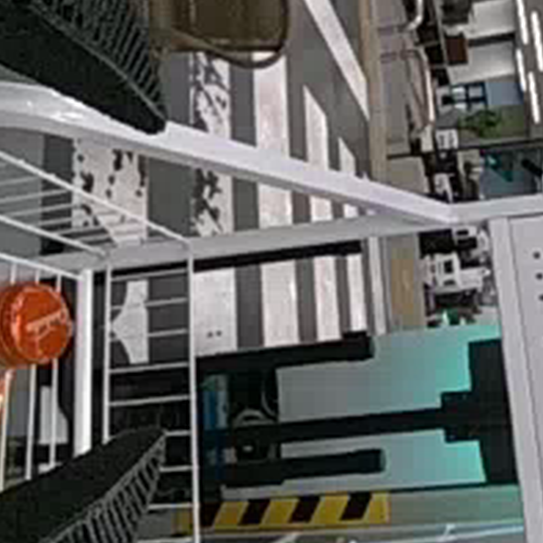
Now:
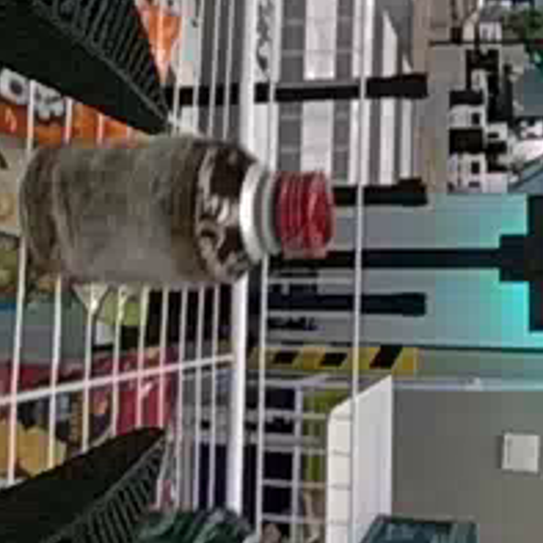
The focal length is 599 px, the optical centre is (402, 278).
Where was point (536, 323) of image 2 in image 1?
[490, 476]
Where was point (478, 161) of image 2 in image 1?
[450, 260]
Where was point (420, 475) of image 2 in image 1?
out of view
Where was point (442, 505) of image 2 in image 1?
out of view
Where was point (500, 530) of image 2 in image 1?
out of view
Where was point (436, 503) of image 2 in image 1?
out of view
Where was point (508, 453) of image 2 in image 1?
out of view
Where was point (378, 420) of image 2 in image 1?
out of view
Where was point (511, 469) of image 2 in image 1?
out of view
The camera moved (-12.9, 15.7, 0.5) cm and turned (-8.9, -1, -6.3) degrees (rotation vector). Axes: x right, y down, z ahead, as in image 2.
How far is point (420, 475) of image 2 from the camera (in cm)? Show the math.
Same point in image 1: out of view, so can't triangulate
Depth ≈ 210.9 cm
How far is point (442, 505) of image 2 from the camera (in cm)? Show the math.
Same point in image 1: out of view, so can't triangulate
Depth ≈ 208.4 cm
